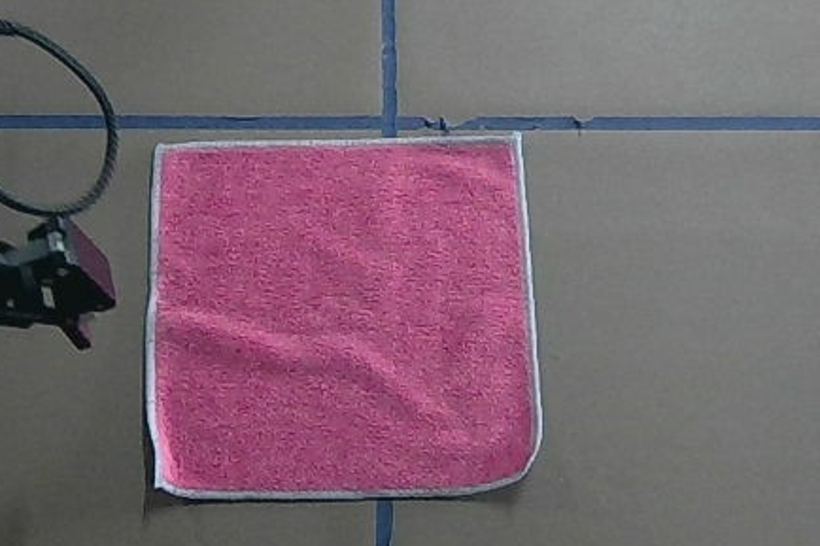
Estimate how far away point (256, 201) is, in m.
0.870
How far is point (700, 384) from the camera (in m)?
0.833
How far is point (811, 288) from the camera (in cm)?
85.8
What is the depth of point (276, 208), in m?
0.870
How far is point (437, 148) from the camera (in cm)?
88.8
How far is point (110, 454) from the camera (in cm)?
81.9
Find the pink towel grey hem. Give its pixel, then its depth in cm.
(329, 318), 84.4 cm
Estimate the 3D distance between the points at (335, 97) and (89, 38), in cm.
17.9
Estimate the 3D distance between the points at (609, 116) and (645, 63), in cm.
5.0
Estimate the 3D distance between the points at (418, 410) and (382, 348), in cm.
4.6
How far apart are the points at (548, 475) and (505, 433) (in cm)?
3.7
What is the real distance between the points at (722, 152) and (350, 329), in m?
0.280
